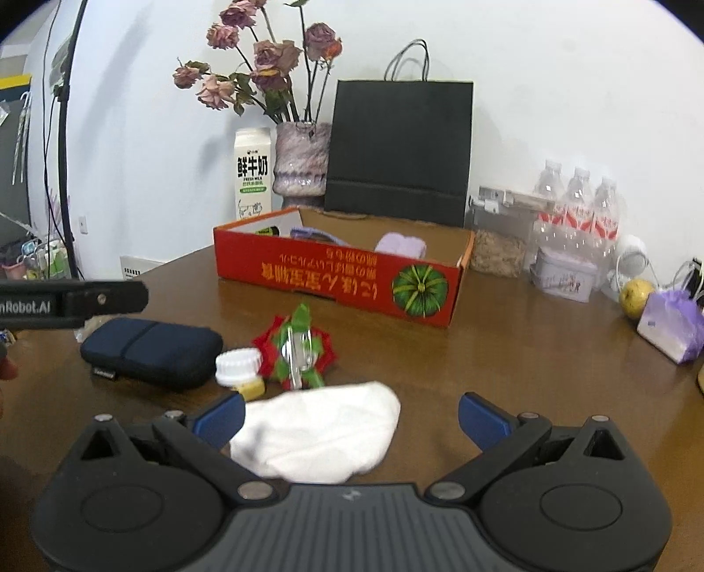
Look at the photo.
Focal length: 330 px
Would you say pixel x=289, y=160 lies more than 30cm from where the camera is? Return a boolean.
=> True
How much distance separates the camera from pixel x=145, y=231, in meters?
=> 0.962m.
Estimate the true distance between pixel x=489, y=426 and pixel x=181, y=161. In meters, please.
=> 1.021m.
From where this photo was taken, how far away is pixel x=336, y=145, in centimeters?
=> 53.9cm.
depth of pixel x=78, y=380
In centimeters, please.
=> 21.2cm.
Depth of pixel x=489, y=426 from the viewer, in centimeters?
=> 10.1cm.
